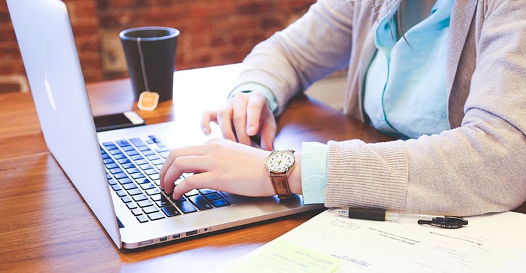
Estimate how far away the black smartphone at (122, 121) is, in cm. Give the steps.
Edge pixels: (94, 124), (141, 117)
Physical span across the view: about 9.7 cm
Span in pixels = sqrt((141 - 94)^2 + (124 - 117)^2) = 48 px
Focal length: about 570 px
Distance = focal length * physical span / span in pixels = 570 * 9.7 / 48 = 115.2 cm
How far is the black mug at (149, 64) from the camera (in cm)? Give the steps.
Edge pixels: (159, 26), (159, 102)
Physical span across the view: about 16.5 cm
Span in pixels = 102 - 26 = 76 px
Distance = focal length * physical span / span in pixels = 570 * 16.5 / 76 = 123.8 cm
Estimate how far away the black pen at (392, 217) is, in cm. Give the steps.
Edge pixels: (332, 210), (468, 224)
Physical span across the view: about 18.0 cm
Span in pixels = sqrt((468 - 332)^2 + (224 - 210)^2) = 137 px
Distance = focal length * physical span / span in pixels = 570 * 18.0 / 137 = 74.9 cm
